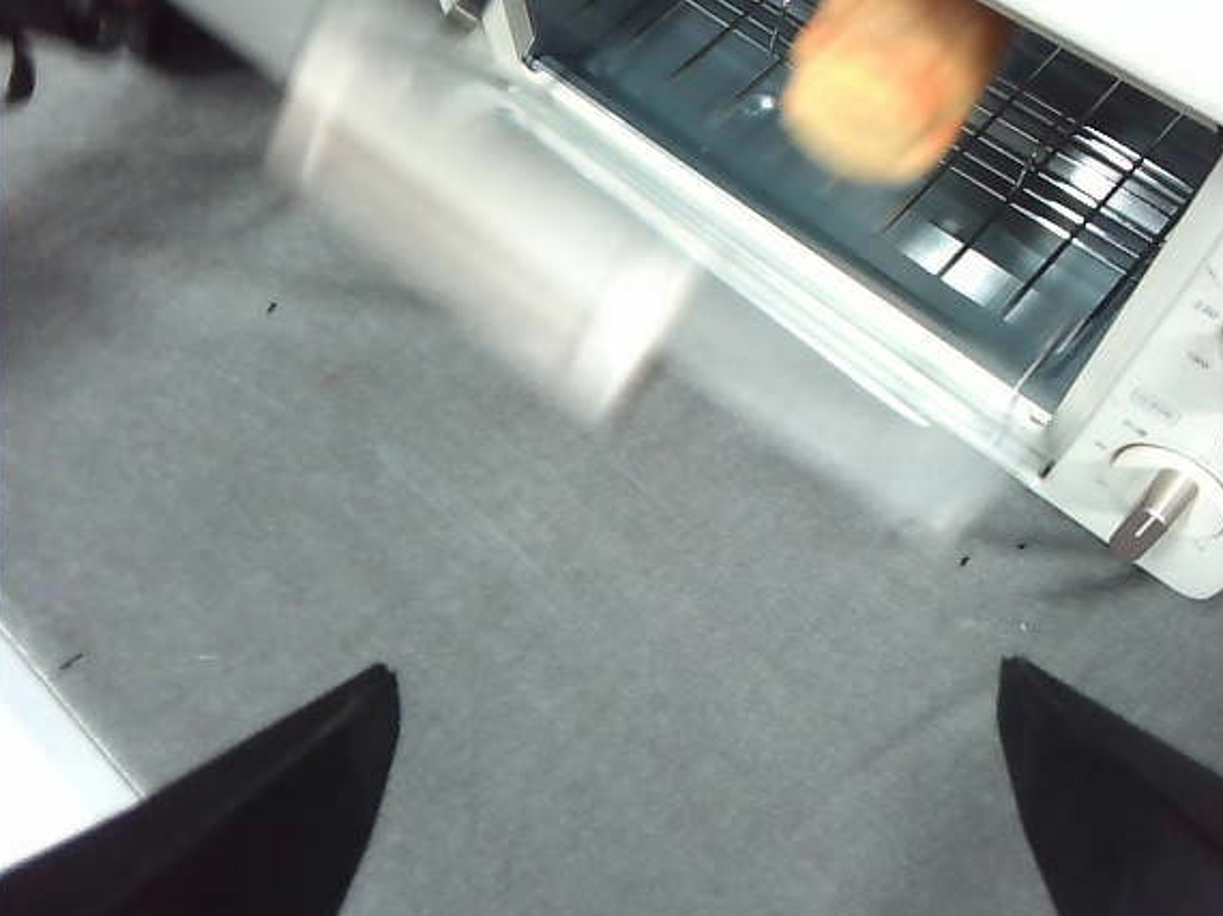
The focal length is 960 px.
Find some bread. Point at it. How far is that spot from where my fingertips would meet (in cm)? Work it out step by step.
Where the fingertips would meet: pixel (705, 692), depth ≈ 12.3 cm
Bread: pixel (897, 54), depth ≈ 26.3 cm
Forward = object depth − fingertip depth = 26.3 − 12.3 = 14.0 cm
Right of the fingertips ≈ 5.3 cm
Down from the fingertips ≈ -14.0 cm
Straight-line distance = √(forward² + right² + down²) = √(14.0² + 5.3² + (-14.0)²) = 20.5 cm
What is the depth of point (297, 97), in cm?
47.0
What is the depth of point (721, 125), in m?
0.44
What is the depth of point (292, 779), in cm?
9.5
